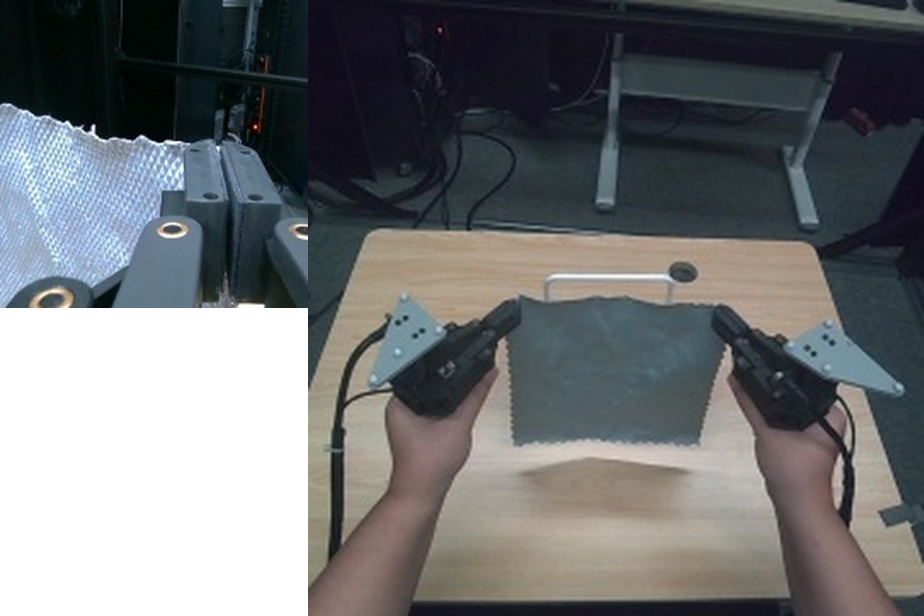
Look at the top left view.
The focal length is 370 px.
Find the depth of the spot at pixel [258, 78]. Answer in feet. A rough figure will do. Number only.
4
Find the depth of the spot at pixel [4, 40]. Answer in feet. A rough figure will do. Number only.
4
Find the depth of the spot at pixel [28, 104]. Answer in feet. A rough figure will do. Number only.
5
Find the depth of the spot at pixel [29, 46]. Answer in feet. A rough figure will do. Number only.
5
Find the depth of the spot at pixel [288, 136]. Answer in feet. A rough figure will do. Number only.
6
